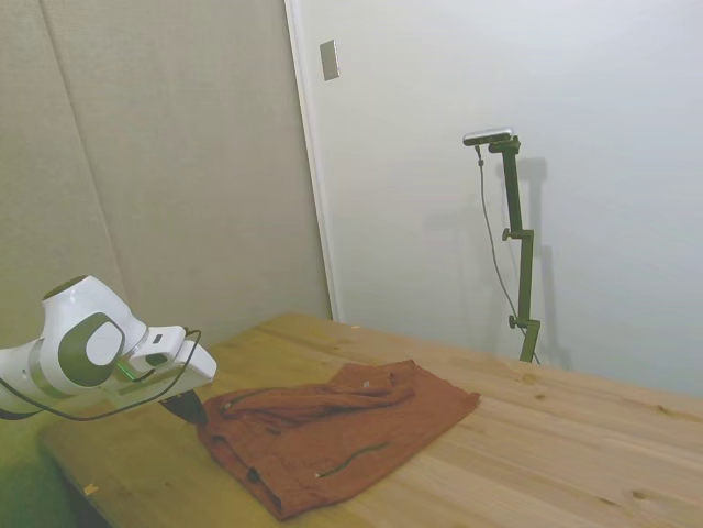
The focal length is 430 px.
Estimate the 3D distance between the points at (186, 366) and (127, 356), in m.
0.088
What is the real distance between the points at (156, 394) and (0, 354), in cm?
23.4
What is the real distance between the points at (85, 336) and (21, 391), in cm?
10.7
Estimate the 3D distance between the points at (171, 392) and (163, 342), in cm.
10.9
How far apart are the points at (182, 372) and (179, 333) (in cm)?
6.5
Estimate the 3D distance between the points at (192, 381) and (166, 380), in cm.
4.4
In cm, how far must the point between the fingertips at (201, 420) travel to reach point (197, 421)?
0.9
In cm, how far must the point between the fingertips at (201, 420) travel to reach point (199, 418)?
2.3
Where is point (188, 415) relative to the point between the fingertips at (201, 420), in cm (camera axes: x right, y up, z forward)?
-1.7, 1.7, -2.1
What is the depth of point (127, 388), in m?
0.744
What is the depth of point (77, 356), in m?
0.562
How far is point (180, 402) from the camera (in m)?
0.768
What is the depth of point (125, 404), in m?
0.761
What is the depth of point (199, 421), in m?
0.796
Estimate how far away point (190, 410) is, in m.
0.780
